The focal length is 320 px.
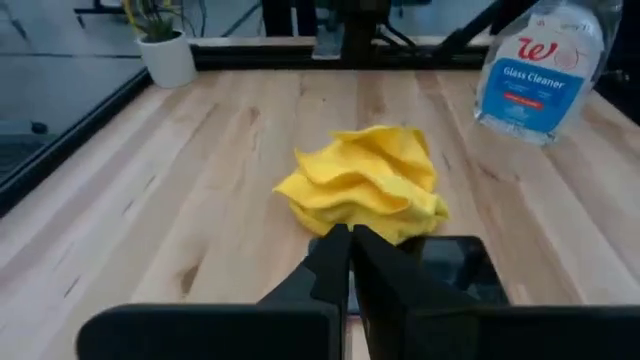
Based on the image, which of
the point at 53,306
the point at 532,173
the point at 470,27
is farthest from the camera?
the point at 470,27

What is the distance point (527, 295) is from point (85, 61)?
10.869 feet

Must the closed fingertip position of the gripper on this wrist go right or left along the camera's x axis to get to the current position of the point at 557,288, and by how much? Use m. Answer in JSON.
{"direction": "right", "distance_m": 0.174}

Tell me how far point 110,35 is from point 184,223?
11.979 feet

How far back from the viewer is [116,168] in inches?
15.11

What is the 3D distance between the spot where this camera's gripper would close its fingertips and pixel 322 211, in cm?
17.3

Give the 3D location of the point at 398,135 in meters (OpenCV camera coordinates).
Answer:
(0.072, -0.046, 0.308)

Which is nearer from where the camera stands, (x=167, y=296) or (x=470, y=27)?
(x=167, y=296)

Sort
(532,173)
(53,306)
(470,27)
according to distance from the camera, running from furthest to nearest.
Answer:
(470,27) → (532,173) → (53,306)

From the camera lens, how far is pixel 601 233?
290mm

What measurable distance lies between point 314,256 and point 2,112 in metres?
2.793

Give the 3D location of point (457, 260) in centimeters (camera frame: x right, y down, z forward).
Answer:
(11.2, 6.4, 26.9)

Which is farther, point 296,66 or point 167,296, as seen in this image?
point 296,66

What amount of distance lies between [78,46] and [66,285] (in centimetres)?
350.6

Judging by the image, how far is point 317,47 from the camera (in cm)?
60.1

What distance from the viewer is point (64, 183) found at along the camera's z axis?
1.200ft

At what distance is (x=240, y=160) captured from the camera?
1.274ft

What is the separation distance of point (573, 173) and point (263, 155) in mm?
351

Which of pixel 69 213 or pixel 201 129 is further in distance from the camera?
pixel 201 129

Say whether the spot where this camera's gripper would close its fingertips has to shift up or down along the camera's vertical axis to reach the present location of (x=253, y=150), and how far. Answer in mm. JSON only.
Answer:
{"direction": "up", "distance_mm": 60}

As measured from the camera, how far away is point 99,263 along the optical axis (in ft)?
0.922

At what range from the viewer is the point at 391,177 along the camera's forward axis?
0.271m

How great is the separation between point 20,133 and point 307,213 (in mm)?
2311

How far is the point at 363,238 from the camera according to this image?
9.3 cm

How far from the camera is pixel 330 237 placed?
0.092 m

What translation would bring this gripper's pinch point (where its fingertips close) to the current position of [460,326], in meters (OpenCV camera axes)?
(0.007, -0.001, -0.069)

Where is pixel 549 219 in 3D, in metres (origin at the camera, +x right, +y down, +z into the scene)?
(0.215, 0.034, 0.305)
